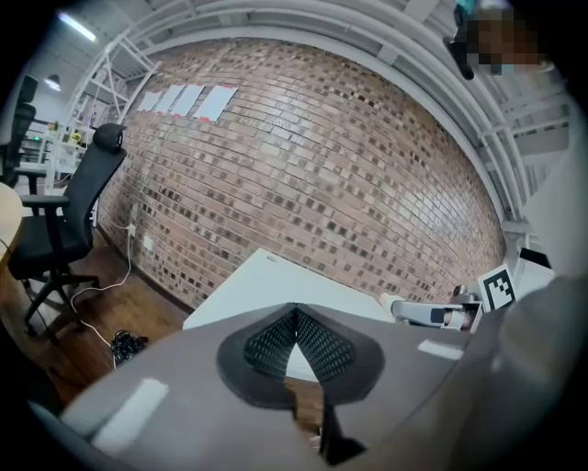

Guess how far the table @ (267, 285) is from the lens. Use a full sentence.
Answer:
The estimated depth of the table @ (267, 285) from the camera is 44.2 cm.
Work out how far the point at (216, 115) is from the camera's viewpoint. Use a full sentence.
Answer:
The point at (216, 115) is at a depth of 67.0 cm.
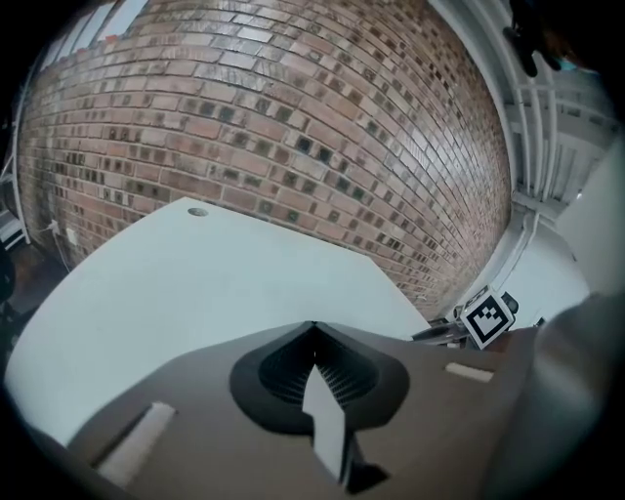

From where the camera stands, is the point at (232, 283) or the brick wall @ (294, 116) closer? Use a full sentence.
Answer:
In the depth comparison of the point at (232, 283) and the brick wall @ (294, 116), the closer one is the point at (232, 283).
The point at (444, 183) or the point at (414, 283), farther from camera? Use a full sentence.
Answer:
Of the pair the point at (444, 183) and the point at (414, 283), the one farther out is the point at (414, 283).
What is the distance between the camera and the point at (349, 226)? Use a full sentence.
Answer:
The depth of the point at (349, 226) is 61.1 cm.
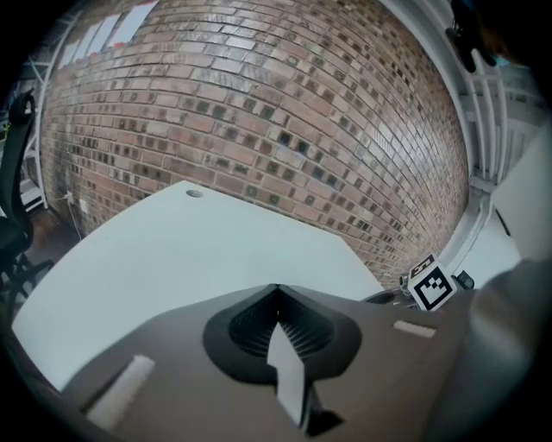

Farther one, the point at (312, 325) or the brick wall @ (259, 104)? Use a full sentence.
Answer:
Between the brick wall @ (259, 104) and the point at (312, 325), the one that lies farther from the camera is the brick wall @ (259, 104).
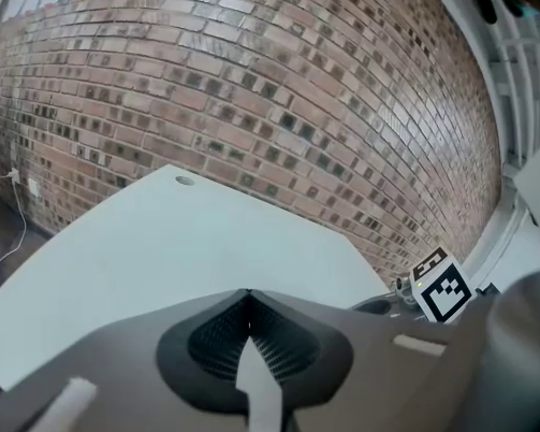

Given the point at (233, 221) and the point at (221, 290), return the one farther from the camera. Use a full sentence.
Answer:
In this photo, of the point at (233, 221) and the point at (221, 290), the more distant one is the point at (233, 221).
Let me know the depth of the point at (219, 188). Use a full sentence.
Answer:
From the lens, the point at (219, 188) is about 49.6 cm away.
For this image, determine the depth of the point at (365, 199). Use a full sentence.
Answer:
The point at (365, 199) is at a depth of 69.6 cm.
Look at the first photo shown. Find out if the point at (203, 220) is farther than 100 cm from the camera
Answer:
No.
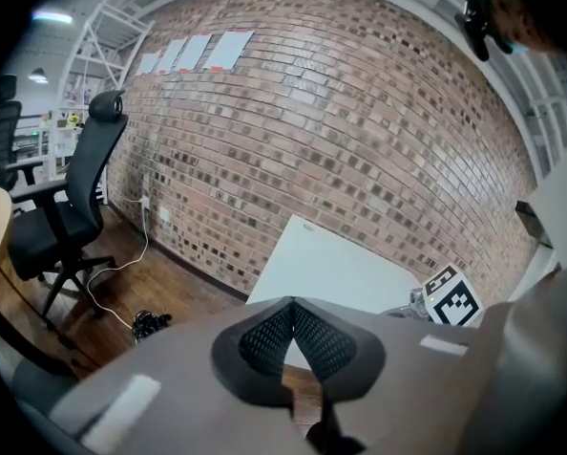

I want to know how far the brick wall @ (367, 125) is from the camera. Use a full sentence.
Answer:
The depth of the brick wall @ (367, 125) is 50.9 cm.
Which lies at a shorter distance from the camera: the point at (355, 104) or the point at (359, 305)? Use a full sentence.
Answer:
Comparing the point at (355, 104) with the point at (359, 305), the nearer to the camera is the point at (359, 305).
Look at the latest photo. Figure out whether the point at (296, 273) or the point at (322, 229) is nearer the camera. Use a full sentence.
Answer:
Of the point at (322, 229) and the point at (296, 273), the one in front from the camera's view is the point at (296, 273).
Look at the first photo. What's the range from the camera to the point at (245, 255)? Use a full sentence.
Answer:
The distance from the camera to the point at (245, 255) is 78.6 cm.
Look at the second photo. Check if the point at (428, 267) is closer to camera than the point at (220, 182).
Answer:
No.
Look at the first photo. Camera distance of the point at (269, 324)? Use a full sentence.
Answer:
The depth of the point at (269, 324) is 7.4 cm.
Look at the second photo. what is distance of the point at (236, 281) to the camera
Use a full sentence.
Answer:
The point at (236, 281) lies at roughly 22.5 cm from the camera.
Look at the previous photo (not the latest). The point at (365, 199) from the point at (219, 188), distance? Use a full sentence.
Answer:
The distance of the point at (365, 199) from the point at (219, 188) is about 62.8 cm.
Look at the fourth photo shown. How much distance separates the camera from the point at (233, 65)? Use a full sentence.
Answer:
The camera is separated from the point at (233, 65) by 37.1 cm.
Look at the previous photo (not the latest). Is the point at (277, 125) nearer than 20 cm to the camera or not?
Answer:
No.
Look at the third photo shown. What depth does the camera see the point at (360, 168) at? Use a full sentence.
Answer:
From the lens, the point at (360, 168) is about 52.7 cm away.
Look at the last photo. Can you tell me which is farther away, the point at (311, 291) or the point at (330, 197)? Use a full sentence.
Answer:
Given the point at (311, 291) and the point at (330, 197), the farther one from the lens is the point at (330, 197).
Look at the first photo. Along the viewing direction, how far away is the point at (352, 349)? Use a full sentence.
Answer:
In camera coordinates, the point at (352, 349) has a depth of 5.1 cm.
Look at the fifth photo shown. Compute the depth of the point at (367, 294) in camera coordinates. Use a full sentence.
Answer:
The camera is separated from the point at (367, 294) by 33.7 cm.
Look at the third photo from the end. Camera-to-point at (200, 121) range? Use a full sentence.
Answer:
The point at (200, 121) has a depth from the camera of 36.7 cm.
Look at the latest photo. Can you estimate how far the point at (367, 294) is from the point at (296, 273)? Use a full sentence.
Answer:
The straight-line distance between the point at (296, 273) and the point at (367, 294) is 21.4 cm.
